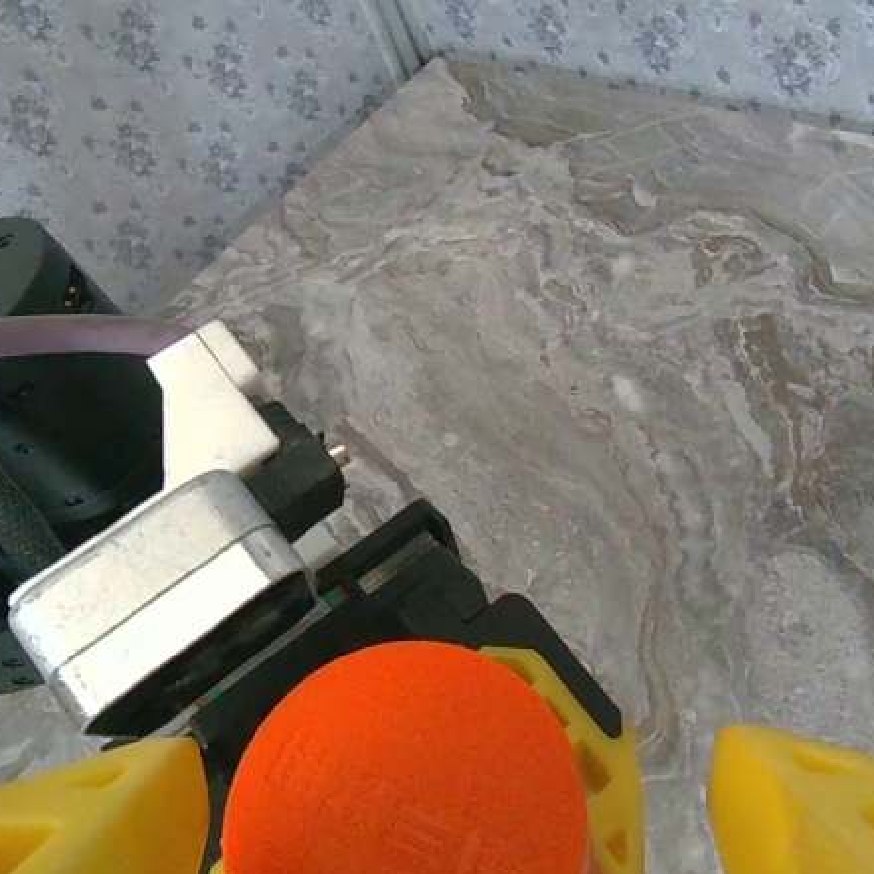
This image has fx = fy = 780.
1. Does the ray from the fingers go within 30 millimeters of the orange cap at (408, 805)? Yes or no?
Yes.
